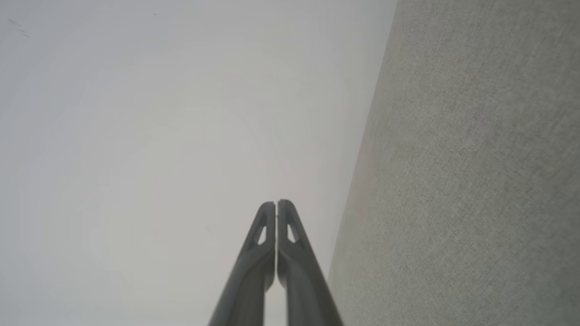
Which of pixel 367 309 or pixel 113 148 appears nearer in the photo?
pixel 367 309

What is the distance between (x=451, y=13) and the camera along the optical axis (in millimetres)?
208

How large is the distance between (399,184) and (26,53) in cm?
61.5

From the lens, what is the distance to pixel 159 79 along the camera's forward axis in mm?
457

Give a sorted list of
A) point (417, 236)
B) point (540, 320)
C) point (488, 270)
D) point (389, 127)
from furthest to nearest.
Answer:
point (389, 127)
point (417, 236)
point (488, 270)
point (540, 320)

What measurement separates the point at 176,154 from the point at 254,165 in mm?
161

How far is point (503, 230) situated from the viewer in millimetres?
156

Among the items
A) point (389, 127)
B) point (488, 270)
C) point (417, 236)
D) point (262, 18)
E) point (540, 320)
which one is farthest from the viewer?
point (262, 18)

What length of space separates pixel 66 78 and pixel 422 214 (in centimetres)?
58.1

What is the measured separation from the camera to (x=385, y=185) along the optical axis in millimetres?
311

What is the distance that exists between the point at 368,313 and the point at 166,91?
0.47m

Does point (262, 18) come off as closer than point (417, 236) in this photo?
No

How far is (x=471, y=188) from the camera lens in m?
0.18

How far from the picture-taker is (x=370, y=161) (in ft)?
1.21

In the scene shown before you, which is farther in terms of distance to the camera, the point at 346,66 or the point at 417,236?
the point at 346,66

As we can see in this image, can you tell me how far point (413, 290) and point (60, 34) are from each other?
61.1cm

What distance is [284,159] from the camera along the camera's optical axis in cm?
55.1

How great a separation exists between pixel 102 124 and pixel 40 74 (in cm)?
12.9

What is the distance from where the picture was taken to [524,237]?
143 mm

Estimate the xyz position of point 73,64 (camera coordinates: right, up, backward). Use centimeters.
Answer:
(-37.6, 17.1, -42.4)

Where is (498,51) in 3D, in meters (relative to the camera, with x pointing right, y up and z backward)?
(0.124, 0.067, -0.162)

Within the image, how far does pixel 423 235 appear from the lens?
231 millimetres

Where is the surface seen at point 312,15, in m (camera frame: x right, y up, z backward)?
(0.038, 0.248, -0.443)
